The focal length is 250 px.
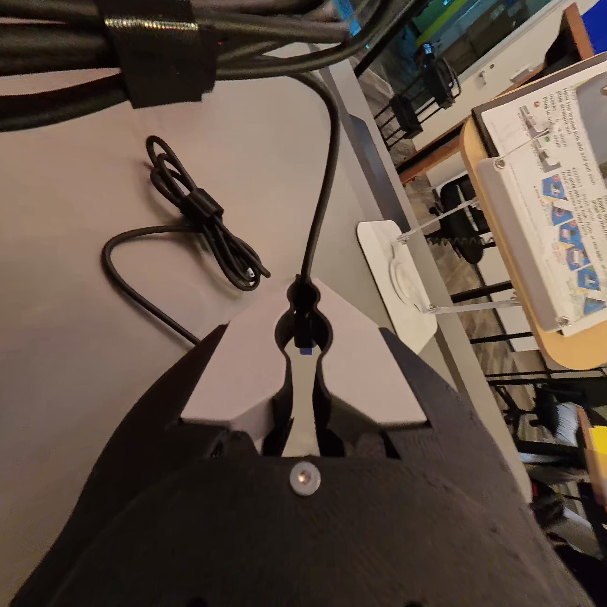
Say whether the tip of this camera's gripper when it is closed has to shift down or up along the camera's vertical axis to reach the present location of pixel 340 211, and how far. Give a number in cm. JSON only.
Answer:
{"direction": "up", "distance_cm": 12.1}

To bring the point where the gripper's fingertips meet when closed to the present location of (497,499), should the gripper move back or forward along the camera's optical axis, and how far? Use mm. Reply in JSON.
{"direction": "back", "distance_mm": 102}

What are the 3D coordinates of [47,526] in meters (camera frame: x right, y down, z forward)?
(-0.118, 0.102, 0.117)

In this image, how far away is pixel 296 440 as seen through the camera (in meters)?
0.218

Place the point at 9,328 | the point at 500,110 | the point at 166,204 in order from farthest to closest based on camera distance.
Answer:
1. the point at 500,110
2. the point at 166,204
3. the point at 9,328

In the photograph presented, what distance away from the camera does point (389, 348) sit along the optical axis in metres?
0.086

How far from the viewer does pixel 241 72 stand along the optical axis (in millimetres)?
80

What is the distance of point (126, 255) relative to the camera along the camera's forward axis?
0.170 meters

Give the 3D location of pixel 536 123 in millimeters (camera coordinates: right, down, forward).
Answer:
(271, -210, 296)

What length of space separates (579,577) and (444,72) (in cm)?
395.5

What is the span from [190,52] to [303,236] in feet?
0.784

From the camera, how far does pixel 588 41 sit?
3.205ft

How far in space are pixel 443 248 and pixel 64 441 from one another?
3.671 m

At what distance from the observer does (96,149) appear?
0.573ft

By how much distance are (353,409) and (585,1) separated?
4450 millimetres

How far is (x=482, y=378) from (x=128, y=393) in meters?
0.710

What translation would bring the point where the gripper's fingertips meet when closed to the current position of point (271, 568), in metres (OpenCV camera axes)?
(-0.005, 0.056, -0.113)

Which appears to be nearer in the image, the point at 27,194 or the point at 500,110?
the point at 27,194

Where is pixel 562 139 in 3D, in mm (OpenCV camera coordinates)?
(302, -191, 297)

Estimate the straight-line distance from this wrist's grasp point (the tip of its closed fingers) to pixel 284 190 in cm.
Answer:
19.0

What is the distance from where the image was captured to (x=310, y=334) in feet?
0.415

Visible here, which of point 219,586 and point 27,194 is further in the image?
point 27,194

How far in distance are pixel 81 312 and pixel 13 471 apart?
7.7cm

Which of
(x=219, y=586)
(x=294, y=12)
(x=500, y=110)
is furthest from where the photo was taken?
(x=500, y=110)

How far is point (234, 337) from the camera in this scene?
8.9cm

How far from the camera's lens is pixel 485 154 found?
0.299 m

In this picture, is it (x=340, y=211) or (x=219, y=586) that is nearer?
(x=219, y=586)
